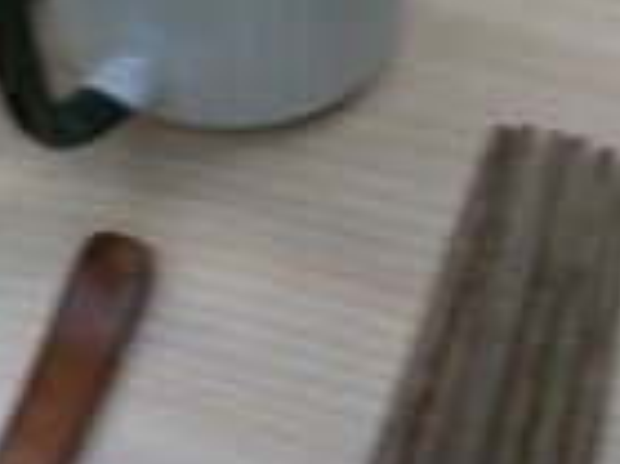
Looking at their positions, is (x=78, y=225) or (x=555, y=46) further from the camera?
(x=555, y=46)

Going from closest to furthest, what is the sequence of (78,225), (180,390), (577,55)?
(180,390), (78,225), (577,55)

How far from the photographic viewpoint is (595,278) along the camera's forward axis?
7.95 inches

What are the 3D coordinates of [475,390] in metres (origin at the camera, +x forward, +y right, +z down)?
(0.182, 0.030, 0.029)

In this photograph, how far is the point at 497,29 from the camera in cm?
25.3

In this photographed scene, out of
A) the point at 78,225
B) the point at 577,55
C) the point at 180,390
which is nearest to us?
the point at 180,390

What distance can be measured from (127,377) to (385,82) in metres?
0.10

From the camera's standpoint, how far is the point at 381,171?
0.22m

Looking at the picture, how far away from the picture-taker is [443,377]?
0.601 ft

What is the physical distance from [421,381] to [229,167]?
6.8 cm

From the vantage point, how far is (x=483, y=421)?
17.8cm

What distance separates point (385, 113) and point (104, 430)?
0.333ft

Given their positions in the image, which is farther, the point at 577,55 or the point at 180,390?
the point at 577,55

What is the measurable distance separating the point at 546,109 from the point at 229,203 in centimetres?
8.0

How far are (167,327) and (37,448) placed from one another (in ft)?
0.12

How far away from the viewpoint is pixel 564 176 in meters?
0.22

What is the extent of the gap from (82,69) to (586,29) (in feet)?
0.42

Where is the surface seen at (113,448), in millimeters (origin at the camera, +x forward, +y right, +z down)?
(174, -36, 40)

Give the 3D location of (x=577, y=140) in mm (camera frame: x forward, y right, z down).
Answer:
(225, 59, -20)

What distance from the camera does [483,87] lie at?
0.785 ft

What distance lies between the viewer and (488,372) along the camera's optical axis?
0.605 ft

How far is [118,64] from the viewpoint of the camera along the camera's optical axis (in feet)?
0.67
